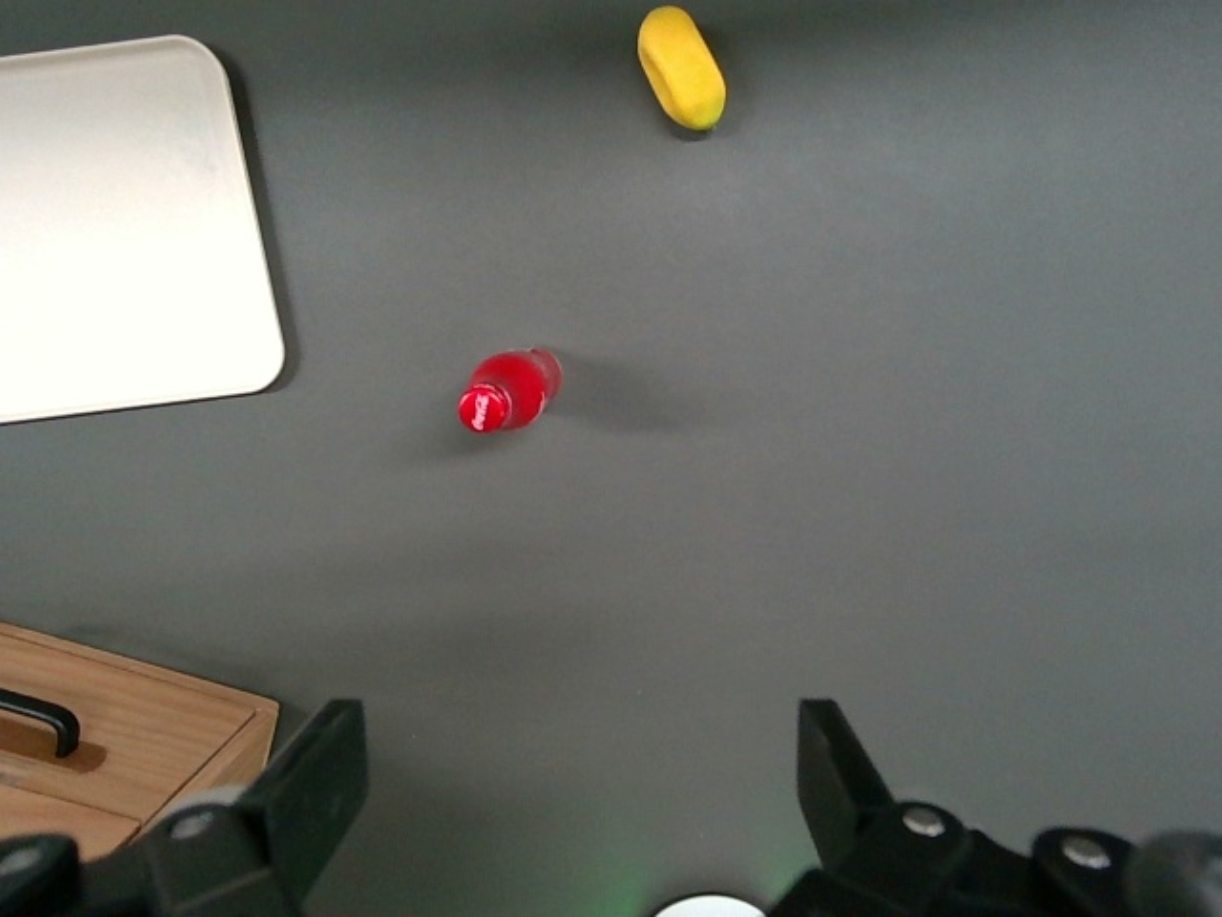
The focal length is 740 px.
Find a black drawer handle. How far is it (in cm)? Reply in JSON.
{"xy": [44, 711], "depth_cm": 53.3}
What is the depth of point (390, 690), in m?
0.665
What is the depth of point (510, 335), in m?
0.595
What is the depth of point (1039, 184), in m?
0.570
